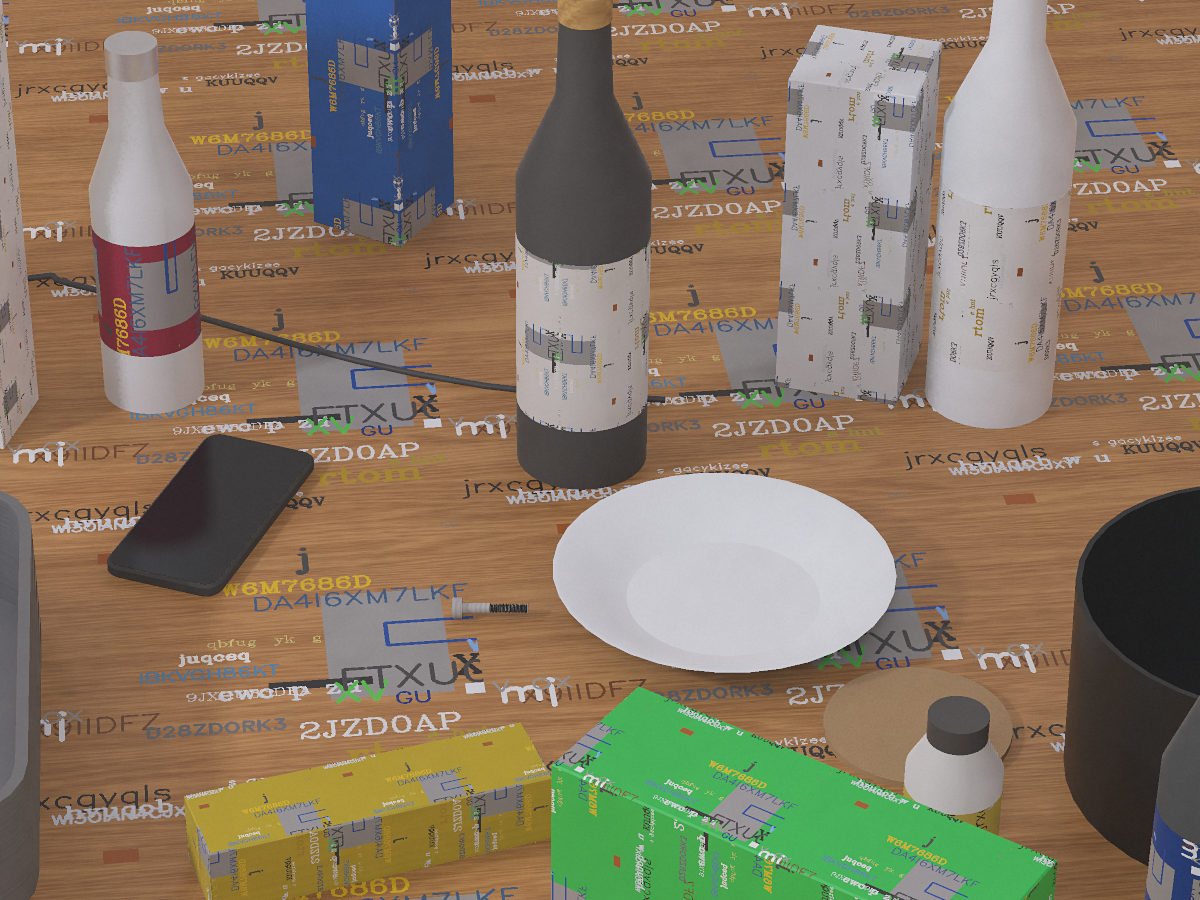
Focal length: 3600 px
Q1. Is the phone at (211, 515) nearer to the point the photo was taken from than the box at (369, 816)?
A1. No.

Q2. distance from camera to the bottle at (144, 242)? [metres] Number only.
A2. 2.07

Q3. distance camera the spot at (965, 393)
[metres] Number only.
A3. 2.13

Q4. So how far is the plate at (724, 572) from the box at (369, 816)? [metres] Number only.
A4. 0.32

Q5. the plate at (724, 572) further than 2.6 m from cam
A5. No.

Q6. Estimate the distance between the camera and the spot at (331, 124). [metres] Number only.
A6. 2.28

Q7. Please estimate how far the spot at (965, 393) lies from the phone at (211, 515). [metres] Number only.
A7. 0.45

